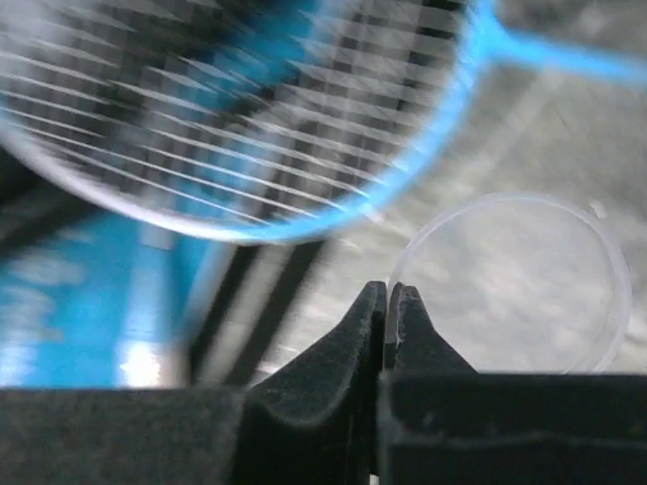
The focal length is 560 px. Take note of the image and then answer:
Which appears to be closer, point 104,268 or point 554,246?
point 554,246

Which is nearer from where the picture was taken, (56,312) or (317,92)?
(317,92)

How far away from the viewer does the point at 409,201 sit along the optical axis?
0.242 m

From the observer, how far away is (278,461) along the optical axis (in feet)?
0.153

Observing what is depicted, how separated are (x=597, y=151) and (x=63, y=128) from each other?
0.227 m

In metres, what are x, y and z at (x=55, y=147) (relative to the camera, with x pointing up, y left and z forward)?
(0.041, 0.113, 0.258)

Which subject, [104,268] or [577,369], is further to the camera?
[104,268]

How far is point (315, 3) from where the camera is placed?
22.6 centimetres

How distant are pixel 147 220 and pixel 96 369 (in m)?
0.104

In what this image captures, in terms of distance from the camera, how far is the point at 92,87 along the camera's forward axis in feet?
0.823

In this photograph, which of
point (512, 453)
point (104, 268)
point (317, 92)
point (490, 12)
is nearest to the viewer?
point (512, 453)

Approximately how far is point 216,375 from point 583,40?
23.2cm

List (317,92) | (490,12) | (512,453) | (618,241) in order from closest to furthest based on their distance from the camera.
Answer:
(512,453) → (490,12) → (618,241) → (317,92)

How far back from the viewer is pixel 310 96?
23.8cm

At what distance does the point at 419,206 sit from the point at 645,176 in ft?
0.308

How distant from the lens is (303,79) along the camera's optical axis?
23.6 centimetres

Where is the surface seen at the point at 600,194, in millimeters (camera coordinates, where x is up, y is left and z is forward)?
(19, -112, 209)

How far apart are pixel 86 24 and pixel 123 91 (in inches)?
1.46

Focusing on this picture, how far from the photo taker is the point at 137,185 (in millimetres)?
252

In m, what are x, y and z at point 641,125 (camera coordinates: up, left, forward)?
(0.046, -0.125, 0.199)

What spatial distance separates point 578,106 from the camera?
208 mm

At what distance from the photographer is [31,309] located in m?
0.320
